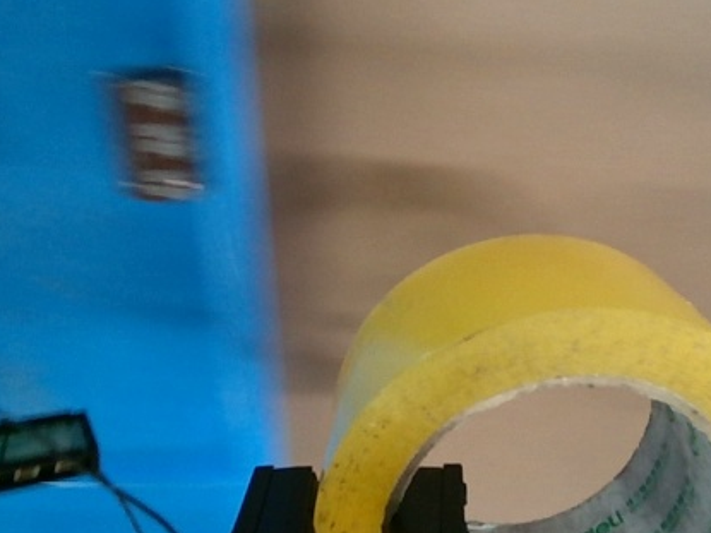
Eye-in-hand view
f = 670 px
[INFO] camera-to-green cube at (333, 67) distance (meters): No green cube in this image
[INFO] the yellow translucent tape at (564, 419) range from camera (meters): 0.316
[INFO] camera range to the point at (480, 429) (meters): 0.320
